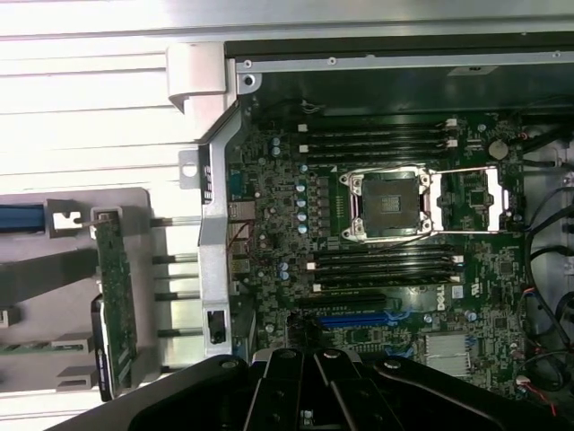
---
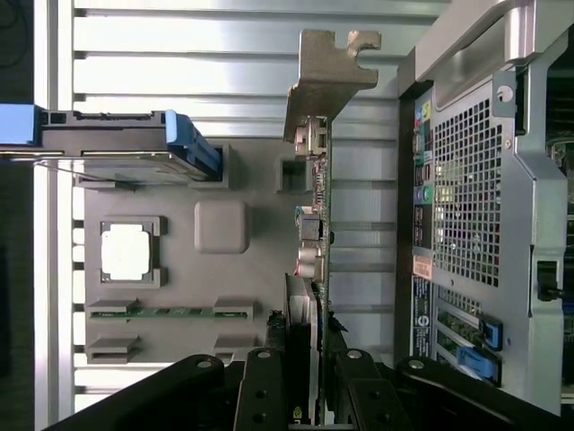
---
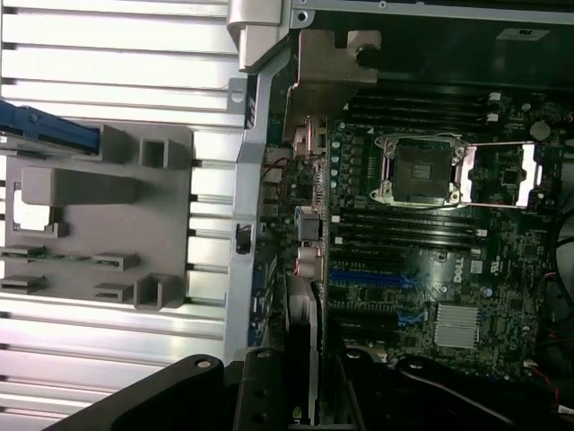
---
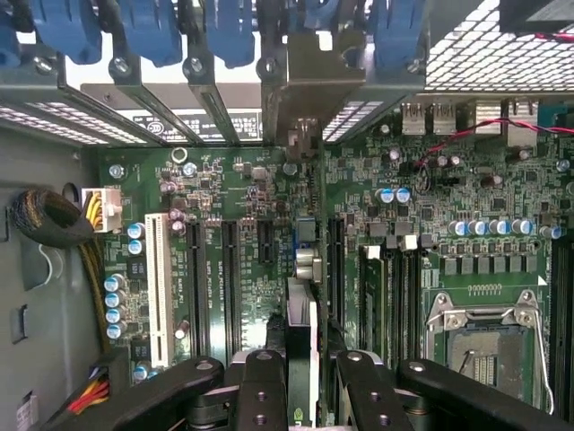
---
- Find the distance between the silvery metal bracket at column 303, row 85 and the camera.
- approximately 10.0 centimeters
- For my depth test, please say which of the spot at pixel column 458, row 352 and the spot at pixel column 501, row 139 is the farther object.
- the spot at pixel column 458, row 352
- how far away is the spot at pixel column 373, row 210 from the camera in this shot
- approximately 21.2 centimeters
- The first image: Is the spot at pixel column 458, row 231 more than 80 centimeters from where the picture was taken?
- no
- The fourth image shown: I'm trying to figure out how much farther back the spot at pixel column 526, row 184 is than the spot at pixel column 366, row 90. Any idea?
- approximately 11.3 centimeters
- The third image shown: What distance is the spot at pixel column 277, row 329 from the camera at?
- approximately 13.5 centimeters
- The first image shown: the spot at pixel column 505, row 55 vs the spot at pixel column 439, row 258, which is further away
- the spot at pixel column 439, row 258
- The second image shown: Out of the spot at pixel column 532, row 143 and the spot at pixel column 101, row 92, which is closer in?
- the spot at pixel column 532, row 143
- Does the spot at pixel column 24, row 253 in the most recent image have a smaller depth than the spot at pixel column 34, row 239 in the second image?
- yes
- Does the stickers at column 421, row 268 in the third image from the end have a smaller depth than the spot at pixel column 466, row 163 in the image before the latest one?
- yes
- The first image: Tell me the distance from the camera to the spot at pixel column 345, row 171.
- approximately 35.8 centimeters
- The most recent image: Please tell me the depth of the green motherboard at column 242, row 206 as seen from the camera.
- approximately 20.8 centimeters
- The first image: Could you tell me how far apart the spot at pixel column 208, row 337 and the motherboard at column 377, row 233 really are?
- approximately 21.2 centimeters
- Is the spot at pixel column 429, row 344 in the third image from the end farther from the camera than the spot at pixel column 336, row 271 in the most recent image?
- yes
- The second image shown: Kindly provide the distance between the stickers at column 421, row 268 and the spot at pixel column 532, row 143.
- approximately 14.5 centimeters
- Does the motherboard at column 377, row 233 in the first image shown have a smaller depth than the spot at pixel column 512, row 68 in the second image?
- no
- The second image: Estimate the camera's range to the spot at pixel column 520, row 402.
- approximately 8.2 centimeters
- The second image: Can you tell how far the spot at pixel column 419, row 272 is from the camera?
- approximately 30.7 centimeters
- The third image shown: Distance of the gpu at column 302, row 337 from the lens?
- approximately 12.7 centimeters
